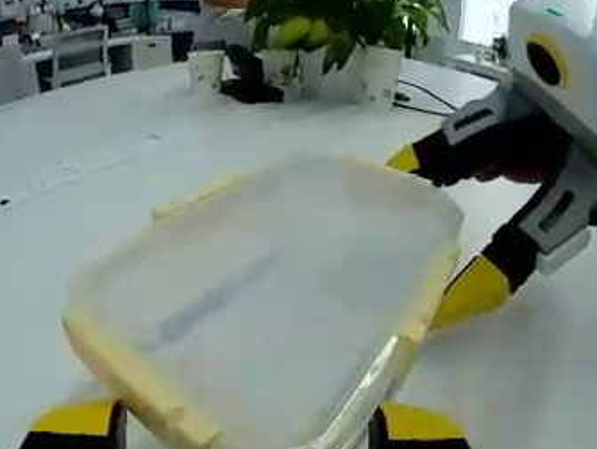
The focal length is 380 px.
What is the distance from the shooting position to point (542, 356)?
0.190m

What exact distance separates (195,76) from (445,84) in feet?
2.496

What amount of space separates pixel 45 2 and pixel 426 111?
15.943 feet

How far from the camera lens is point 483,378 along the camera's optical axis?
17.8 cm

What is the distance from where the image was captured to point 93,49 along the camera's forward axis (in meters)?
2.483

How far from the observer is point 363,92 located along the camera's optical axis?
64.2 cm

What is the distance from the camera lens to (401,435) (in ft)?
0.278

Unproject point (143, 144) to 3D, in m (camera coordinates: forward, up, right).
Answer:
(0.421, 0.098, -0.184)

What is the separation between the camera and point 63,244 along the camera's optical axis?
24.2 cm

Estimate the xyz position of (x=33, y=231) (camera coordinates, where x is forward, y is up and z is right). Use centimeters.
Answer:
(25.2, -0.5, -21.3)

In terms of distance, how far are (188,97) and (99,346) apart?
2.030ft

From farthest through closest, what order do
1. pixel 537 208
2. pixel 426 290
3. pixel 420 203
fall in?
pixel 420 203, pixel 537 208, pixel 426 290

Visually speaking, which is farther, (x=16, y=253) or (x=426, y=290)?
(x=16, y=253)

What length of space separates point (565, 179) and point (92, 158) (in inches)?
17.22

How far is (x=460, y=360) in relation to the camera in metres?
0.189

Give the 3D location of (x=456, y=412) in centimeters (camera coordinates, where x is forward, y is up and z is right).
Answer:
(16.0, -9.1, 8.1)

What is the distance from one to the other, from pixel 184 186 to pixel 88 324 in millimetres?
248

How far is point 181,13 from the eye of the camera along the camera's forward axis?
4672 mm

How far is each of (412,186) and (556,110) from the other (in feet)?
0.305

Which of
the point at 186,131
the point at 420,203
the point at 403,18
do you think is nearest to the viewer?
the point at 420,203

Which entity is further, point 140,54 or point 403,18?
point 140,54

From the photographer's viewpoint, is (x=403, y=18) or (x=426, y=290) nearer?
(x=426, y=290)

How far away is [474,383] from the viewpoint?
0.175 meters
